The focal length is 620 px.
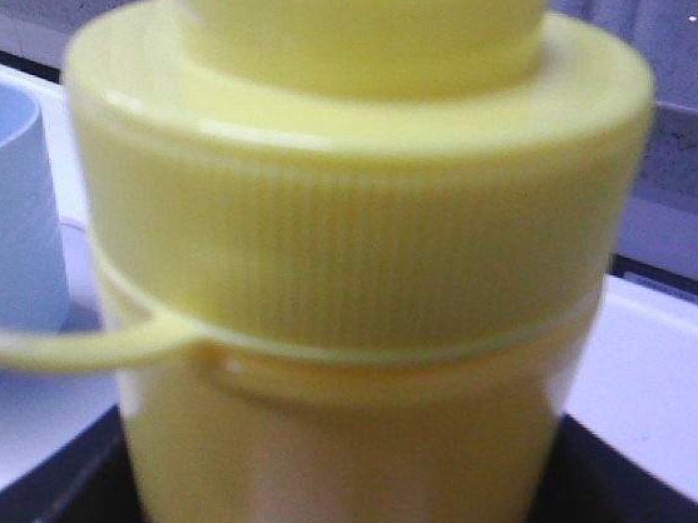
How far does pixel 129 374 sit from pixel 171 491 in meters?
0.014

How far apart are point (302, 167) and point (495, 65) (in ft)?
0.094

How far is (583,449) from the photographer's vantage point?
0.079m

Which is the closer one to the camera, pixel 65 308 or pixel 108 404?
pixel 108 404

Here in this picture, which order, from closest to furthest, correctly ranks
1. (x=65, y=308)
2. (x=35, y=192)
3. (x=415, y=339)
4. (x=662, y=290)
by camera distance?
(x=415, y=339) → (x=35, y=192) → (x=65, y=308) → (x=662, y=290)

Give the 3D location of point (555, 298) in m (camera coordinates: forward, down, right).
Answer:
(0.072, 0.004, 0.024)

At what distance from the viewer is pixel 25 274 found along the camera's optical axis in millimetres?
197

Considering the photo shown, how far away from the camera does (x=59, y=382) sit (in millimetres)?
215

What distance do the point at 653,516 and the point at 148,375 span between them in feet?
0.182

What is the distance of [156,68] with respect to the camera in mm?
62

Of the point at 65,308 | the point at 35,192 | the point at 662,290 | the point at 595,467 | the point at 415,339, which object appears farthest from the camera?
the point at 662,290

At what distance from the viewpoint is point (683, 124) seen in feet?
0.904

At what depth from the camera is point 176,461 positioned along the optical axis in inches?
2.62

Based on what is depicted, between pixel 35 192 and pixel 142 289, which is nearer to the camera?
pixel 142 289

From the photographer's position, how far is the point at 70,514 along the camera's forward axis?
0.067 m

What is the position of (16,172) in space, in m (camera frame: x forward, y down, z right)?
(0.179, -0.026, -0.097)

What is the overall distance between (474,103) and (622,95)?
0.092ft

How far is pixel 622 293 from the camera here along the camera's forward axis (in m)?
0.323

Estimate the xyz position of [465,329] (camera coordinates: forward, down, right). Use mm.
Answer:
(58, 6, 11)

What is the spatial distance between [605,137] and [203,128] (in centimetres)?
4.3

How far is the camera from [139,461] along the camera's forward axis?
74mm

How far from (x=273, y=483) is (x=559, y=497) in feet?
0.127

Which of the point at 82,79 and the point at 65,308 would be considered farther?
the point at 65,308
